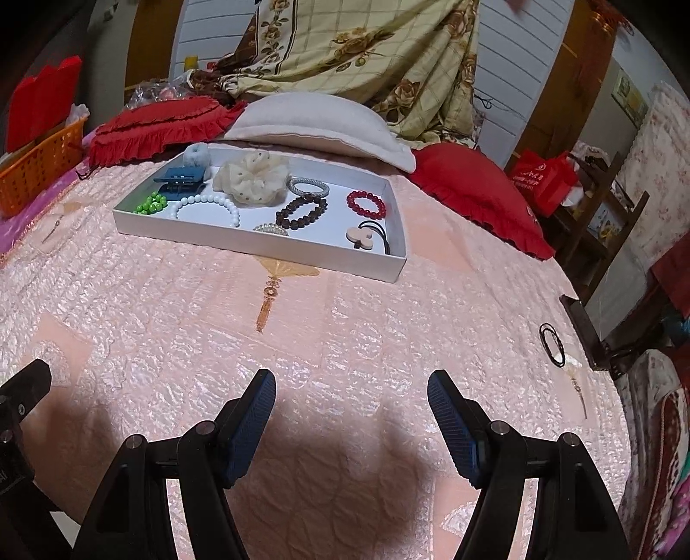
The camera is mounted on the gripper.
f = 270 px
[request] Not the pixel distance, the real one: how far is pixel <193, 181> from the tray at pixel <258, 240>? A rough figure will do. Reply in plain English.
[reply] ~6 inches
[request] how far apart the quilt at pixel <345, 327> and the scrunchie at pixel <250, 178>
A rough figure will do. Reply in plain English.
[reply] It comes to 9 inches.
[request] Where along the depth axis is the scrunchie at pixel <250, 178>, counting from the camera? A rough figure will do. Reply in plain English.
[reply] 11 inches, roughly.
